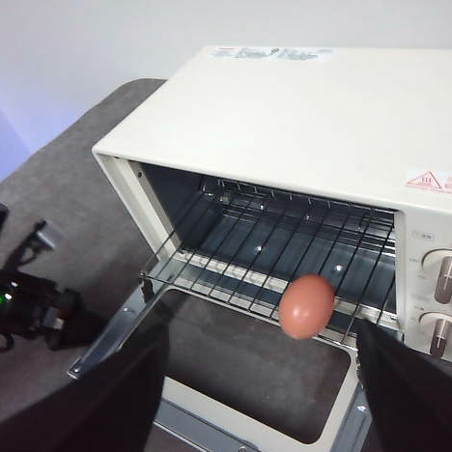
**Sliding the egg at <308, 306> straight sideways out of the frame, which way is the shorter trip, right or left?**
right

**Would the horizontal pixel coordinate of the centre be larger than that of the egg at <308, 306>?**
no

